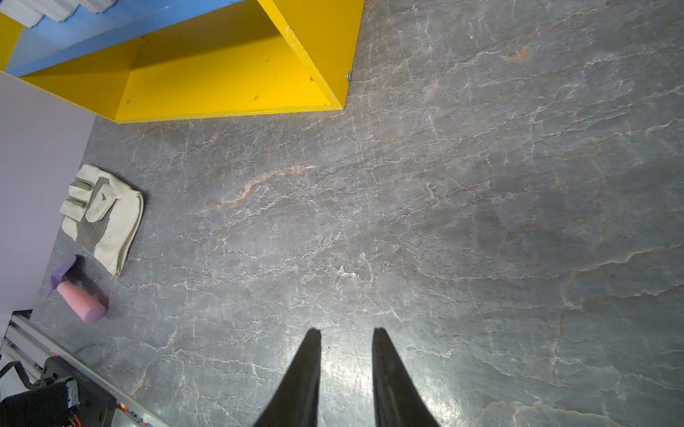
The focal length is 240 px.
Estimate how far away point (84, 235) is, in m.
0.426
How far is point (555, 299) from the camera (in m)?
0.172
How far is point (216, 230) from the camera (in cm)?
31.4
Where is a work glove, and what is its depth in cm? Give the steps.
Pixel: (100, 209)
Opposite edges: (86, 250), (116, 177)
Apparent span = √((116 − 86)² + (250 − 177)²) = 79 px
Real span ≈ 13.1 cm
Depth = focal length × real span ÷ apparent span = 240 × 13.1 ÷ 79 = 39.8 cm
